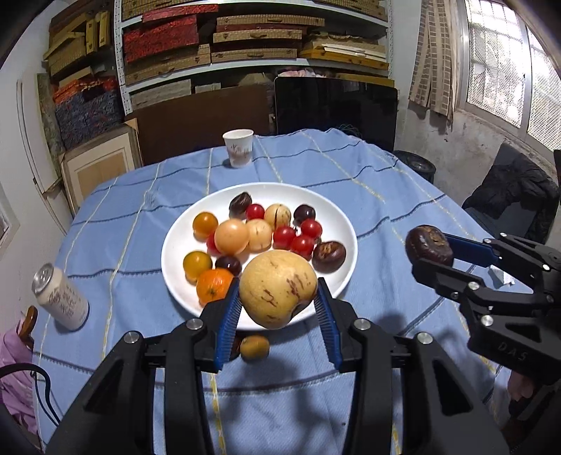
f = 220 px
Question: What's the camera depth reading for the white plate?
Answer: Its depth is about 269 mm.

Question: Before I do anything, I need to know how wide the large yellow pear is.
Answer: About 39 mm, judging by the image.

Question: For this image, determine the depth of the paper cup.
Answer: Roughly 467 mm.

